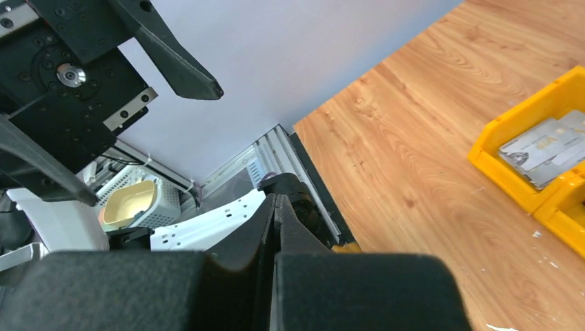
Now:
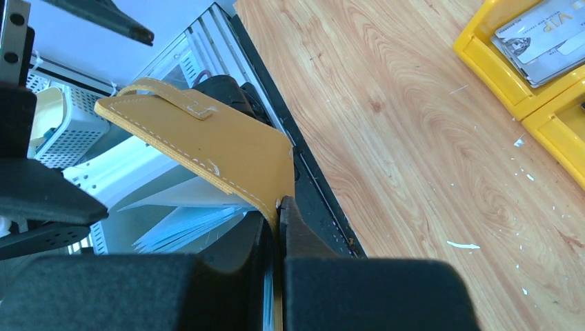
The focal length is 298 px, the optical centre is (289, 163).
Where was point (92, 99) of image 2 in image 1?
[174, 191]
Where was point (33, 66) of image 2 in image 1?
[144, 163]
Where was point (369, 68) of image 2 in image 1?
[402, 173]
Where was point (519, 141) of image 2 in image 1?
[537, 232]
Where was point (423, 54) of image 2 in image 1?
[445, 163]
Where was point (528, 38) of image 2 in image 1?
[526, 153]
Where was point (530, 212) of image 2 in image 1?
[561, 297]
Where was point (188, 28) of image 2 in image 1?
[256, 141]
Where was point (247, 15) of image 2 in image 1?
[303, 133]
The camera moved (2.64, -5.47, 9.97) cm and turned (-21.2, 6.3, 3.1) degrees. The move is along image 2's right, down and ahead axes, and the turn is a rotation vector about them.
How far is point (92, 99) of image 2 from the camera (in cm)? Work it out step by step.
Same point in image 1: (174, 191)
Lens distortion: small
With the camera's turn undone = (174, 191) rotated by (21.2, -6.3, -3.1) degrees = (129, 85)
Shift in x = 129 − 92 = 37 px
Pixels from centre = 129 − 289 = -160 px
Depth = (focal length × move right − pixels from centre × move ahead) / shift = (298 × 2.64 − (-160) × 9.97) / 37 = (786.72 − (-1595.2)) / 37 = 2381.92 / 37 = 64.4 cm
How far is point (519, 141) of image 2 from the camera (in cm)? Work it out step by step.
Same point in image 1: (537, 232)
Lens distortion: small
With the camera's turn undone = (537, 232) rotated by (21.2, -6.3, -3.1) degrees = (485, 108)
Shift in x = 485 − 519 = -34 px
Pixels from centre = 485 − 289 = 196 px
Depth = (focal length × move right − pixels from centre × move ahead) / shift = (298 × 2.64 − 196 × 9.97) / (-34) = (786.72 − 1954.12) / (-34) = -1167.4 / (-34) = 34.3 cm
